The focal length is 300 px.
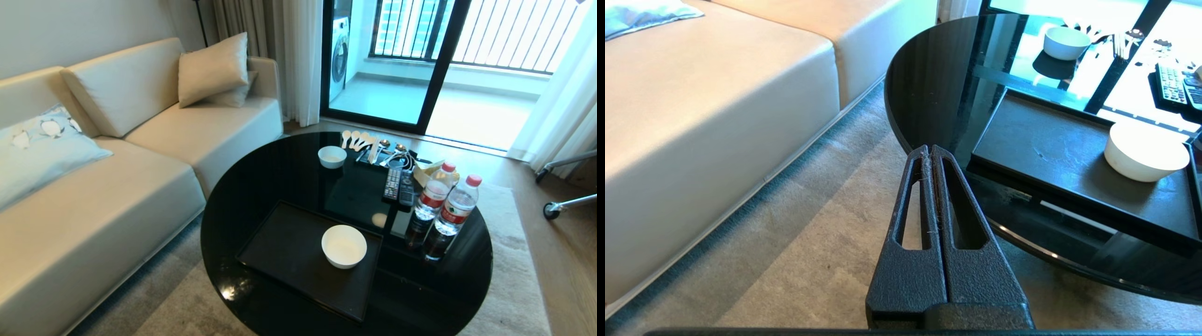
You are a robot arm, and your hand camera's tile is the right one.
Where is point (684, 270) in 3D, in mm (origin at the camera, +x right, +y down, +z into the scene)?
(-599, 258, 822)

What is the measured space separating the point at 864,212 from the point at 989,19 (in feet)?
2.430

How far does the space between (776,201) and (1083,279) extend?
37.62 inches

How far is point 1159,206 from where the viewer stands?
0.478 metres

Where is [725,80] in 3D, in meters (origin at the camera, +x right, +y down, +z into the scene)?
(-0.407, -0.215, 0.691)

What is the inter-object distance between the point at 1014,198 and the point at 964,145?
0.139m

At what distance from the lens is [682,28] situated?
0.841 meters

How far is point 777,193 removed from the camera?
1016mm

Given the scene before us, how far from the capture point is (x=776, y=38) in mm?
869

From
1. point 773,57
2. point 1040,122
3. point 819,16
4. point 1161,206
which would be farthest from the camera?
point 819,16

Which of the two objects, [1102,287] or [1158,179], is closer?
[1158,179]

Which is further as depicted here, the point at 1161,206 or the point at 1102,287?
the point at 1102,287

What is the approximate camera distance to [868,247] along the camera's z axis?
2.954ft

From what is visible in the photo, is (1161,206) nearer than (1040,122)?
Yes

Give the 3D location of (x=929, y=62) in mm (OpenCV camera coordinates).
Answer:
(61, -280, 765)

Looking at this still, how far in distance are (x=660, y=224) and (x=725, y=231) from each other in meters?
0.299

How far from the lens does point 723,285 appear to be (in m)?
0.799

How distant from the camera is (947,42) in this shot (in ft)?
2.791

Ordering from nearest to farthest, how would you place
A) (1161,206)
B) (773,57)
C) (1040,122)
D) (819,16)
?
(1161,206) → (1040,122) → (773,57) → (819,16)

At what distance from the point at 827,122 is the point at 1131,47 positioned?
97.1 centimetres

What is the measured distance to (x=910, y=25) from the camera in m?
1.337

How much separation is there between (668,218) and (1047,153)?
2.490 ft

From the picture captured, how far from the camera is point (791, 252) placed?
87.4 centimetres
